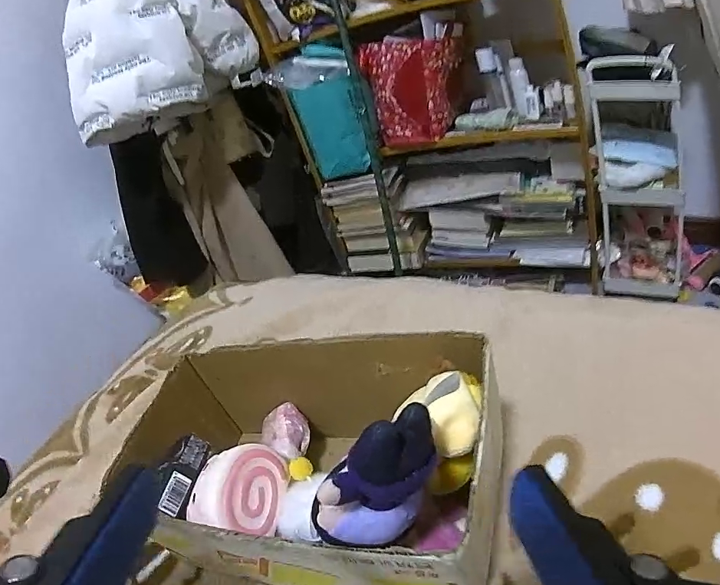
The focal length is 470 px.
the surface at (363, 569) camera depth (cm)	21
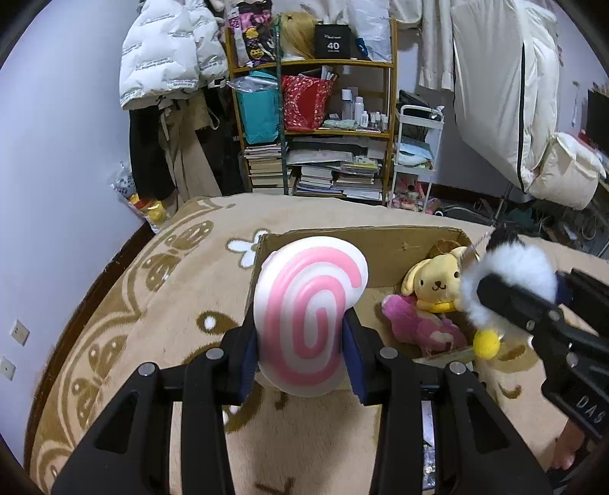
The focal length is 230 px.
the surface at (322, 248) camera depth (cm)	10
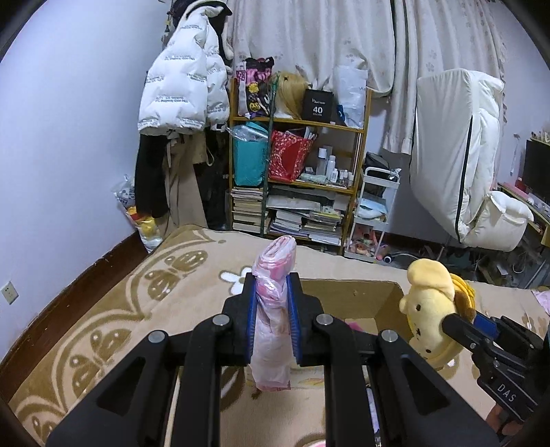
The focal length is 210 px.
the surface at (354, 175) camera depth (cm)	106
